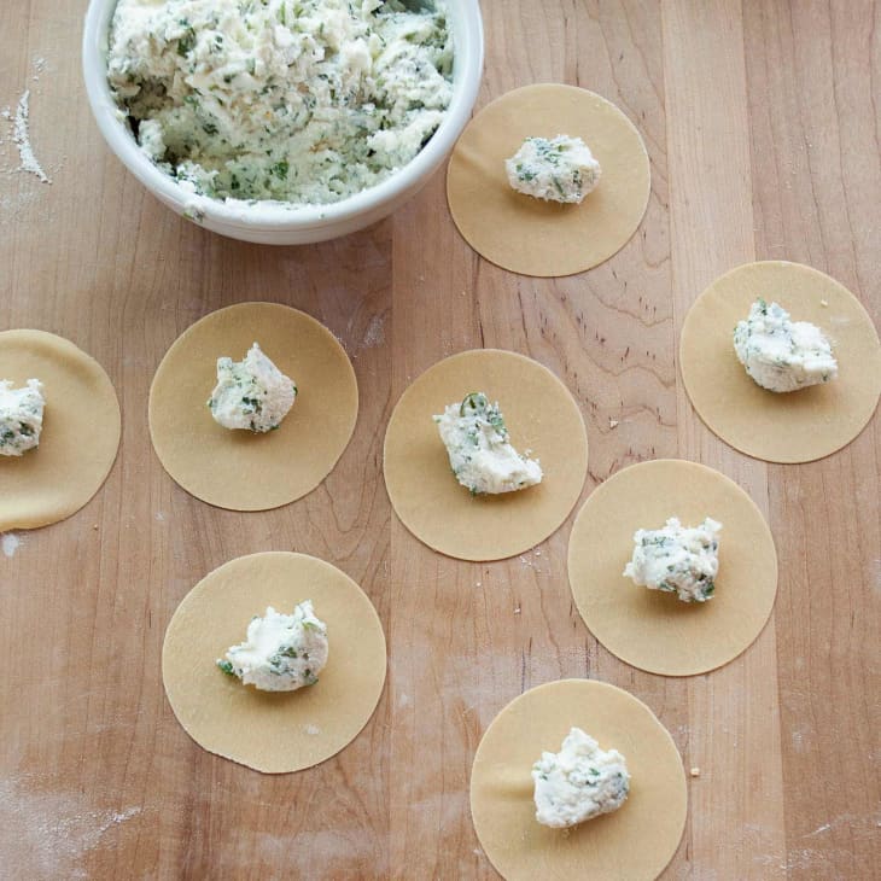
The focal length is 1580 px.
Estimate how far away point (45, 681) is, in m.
0.561
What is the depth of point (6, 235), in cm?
58.0
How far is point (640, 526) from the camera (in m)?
0.571
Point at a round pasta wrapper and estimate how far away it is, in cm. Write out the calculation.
Pixel: (273, 711)
Edges: (162, 672), (384, 655)
Apparent size = sqrt((384 - 162)**2 + (672 - 655)**2) = 223 px
Real size ~ 7.9 cm
Distance = focal length * real size / apparent size = 1580 * 7.9 / 223 = 56.0 cm
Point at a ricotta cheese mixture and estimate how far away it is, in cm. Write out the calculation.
Pixel: (280, 651)
Edges: (227, 674), (326, 630)
Apparent size = sqrt((326 - 227)**2 + (674 - 630)**2) = 108 px
Real size ~ 3.8 cm
Distance = focal length * real size / apparent size = 1580 * 3.8 / 108 = 55.6 cm
